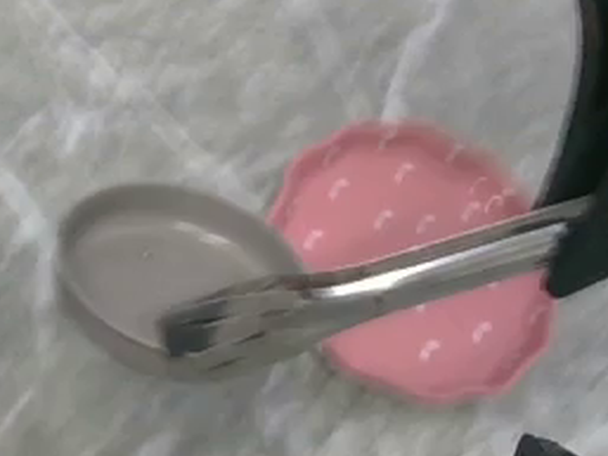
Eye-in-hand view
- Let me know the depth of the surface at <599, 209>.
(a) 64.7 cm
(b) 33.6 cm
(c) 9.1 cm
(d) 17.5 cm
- b
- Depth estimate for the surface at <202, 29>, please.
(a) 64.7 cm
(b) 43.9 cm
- a
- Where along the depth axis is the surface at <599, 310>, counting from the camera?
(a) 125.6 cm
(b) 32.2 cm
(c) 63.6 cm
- c
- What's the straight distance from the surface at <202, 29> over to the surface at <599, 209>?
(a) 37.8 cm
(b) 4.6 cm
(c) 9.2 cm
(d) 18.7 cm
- a
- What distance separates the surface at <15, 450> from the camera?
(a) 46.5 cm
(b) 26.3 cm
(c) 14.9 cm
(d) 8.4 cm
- a
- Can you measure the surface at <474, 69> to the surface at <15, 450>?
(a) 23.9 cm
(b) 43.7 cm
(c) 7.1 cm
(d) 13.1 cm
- b
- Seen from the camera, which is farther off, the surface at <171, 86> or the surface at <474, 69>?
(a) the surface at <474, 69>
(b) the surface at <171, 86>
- a
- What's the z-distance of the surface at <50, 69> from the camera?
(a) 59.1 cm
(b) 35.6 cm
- a
